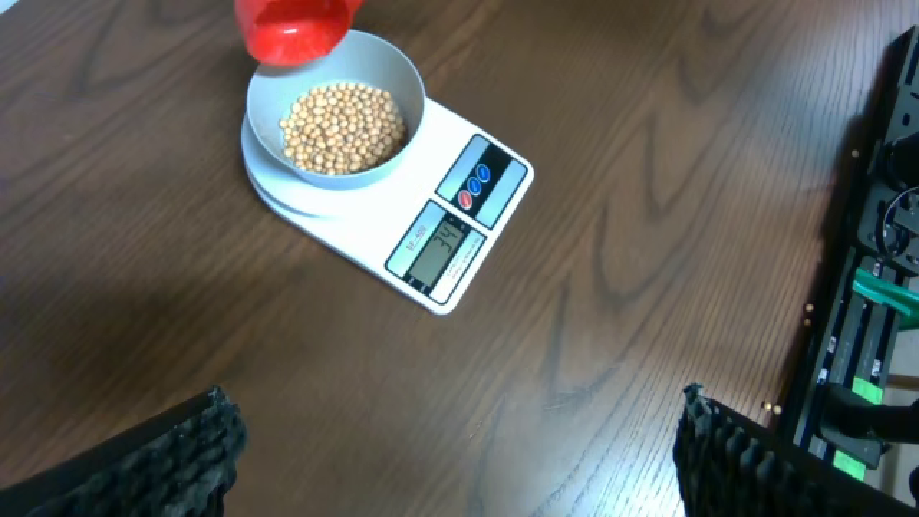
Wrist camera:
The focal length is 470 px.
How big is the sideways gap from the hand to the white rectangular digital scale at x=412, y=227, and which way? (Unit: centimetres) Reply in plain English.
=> Lining my fingers up with the white rectangular digital scale takes a sideways move of 3.9 cm to the left.
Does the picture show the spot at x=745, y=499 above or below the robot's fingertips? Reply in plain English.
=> The spot at x=745, y=499 appears below the robot's fingertips in the picture.
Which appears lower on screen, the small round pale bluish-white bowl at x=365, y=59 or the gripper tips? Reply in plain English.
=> In the picture, the gripper tips appear lower than the small round pale bluish-white bowl at x=365, y=59.
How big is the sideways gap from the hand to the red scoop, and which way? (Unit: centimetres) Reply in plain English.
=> Lining my fingers up with the red scoop takes a sideways move of 10.2 cm to the left.
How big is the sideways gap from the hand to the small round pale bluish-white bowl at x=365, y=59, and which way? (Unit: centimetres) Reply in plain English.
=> Lining my fingers up with the small round pale bluish-white bowl takes a sideways move of 7.4 cm to the left.
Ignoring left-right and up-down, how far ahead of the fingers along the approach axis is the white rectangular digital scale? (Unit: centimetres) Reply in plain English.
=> The axial distance from the jaws to the white rectangular digital scale is 26.5 cm.
